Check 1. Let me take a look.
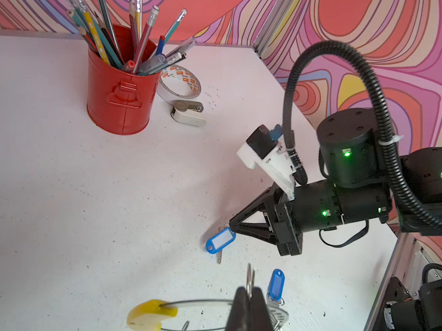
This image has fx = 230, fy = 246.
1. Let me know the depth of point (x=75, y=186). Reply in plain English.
Along the camera's viewing axis, point (x=75, y=186) is 0.33 metres out.
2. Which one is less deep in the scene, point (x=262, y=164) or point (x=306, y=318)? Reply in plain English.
Of point (x=262, y=164) and point (x=306, y=318), the lower depth value goes to point (x=262, y=164).
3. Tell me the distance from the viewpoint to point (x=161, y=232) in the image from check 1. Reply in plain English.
From where the picture was taken, point (x=161, y=232) in the image from check 1 is about 0.34 metres away.
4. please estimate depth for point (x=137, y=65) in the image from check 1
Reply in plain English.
Point (x=137, y=65) in the image from check 1 appears at a camera distance of 0.30 metres.
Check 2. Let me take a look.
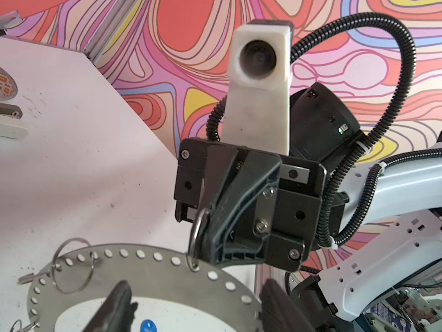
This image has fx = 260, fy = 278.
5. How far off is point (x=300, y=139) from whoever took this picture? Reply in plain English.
The camera is separated from point (x=300, y=139) by 0.24 metres.
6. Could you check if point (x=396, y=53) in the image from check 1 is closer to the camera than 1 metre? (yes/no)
yes
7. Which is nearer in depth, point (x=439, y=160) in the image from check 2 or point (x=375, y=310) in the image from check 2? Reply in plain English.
Out of point (x=439, y=160) in the image from check 2 and point (x=375, y=310) in the image from check 2, closest to the camera is point (x=439, y=160) in the image from check 2.
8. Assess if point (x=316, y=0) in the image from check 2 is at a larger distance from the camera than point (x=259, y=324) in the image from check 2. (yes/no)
yes
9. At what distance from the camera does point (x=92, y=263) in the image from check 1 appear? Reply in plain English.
Relative to the camera, point (x=92, y=263) in the image from check 1 sits at a depth of 0.29 metres.
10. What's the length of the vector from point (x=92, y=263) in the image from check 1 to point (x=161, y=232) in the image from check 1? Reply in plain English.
Point (x=92, y=263) in the image from check 1 and point (x=161, y=232) in the image from check 1 are 0.09 metres apart.
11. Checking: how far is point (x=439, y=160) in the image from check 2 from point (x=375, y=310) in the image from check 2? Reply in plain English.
The distance of point (x=439, y=160) in the image from check 2 from point (x=375, y=310) in the image from check 2 is about 0.73 metres.
